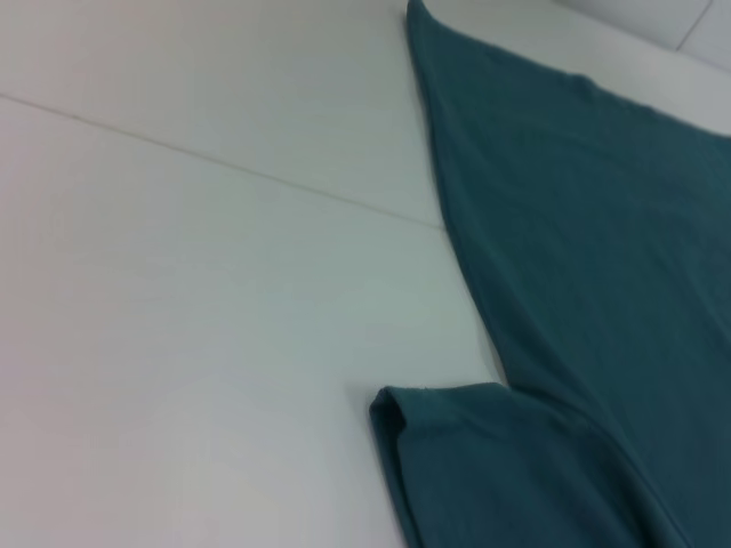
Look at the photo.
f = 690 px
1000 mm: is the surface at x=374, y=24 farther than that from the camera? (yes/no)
No
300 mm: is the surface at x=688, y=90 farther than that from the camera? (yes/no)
Yes
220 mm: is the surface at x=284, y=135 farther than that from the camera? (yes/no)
Yes
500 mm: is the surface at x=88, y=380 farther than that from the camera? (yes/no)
No
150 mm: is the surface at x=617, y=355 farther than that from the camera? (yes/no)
Yes
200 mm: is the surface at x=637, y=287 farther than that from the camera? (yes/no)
Yes
